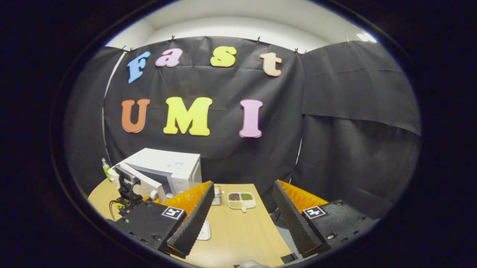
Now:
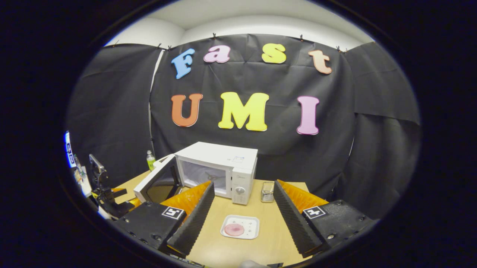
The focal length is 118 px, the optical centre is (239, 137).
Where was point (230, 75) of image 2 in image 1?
[176, 79]
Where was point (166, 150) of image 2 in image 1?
[119, 157]
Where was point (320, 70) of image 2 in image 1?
[268, 73]
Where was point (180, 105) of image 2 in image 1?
[129, 111]
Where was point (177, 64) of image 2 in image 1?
[131, 68]
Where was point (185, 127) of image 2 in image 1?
[133, 133]
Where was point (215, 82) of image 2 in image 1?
[162, 87]
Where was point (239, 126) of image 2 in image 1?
[183, 131]
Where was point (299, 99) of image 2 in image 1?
[241, 102]
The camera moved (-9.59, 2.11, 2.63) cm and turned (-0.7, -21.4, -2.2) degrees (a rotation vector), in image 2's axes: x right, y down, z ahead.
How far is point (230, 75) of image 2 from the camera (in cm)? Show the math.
Match in image 1: (176, 79)
Lens distortion: too large to triangulate
Depth ≈ 79.8 cm
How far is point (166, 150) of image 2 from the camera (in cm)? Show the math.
Match in image 1: (119, 157)
Lens distortion: too large to triangulate
Depth ≈ 98.5 cm
